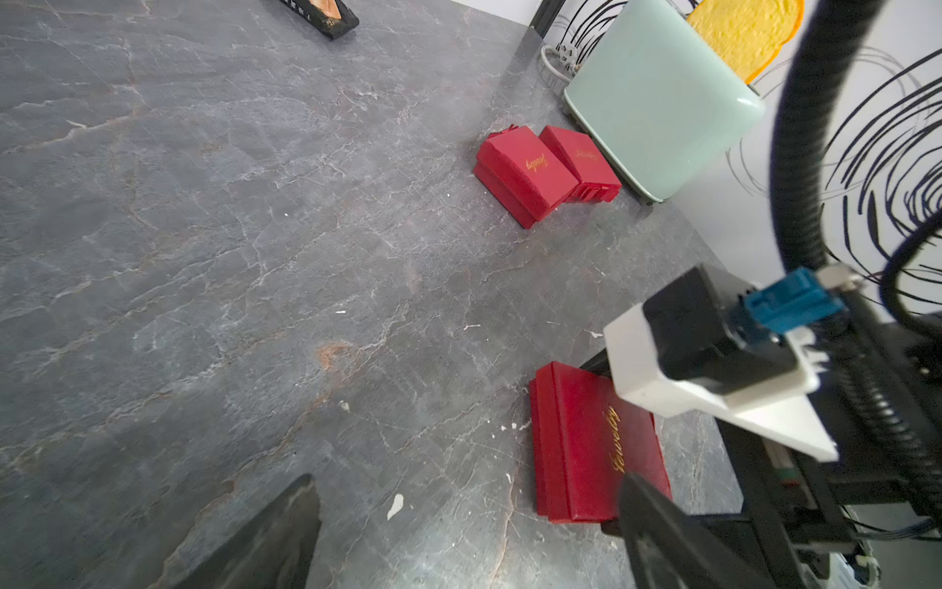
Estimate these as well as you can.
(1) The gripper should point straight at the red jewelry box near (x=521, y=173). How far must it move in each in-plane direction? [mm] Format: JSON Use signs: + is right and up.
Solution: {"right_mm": 50, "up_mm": 46}
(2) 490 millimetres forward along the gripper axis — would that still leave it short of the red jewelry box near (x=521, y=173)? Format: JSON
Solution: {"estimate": false}
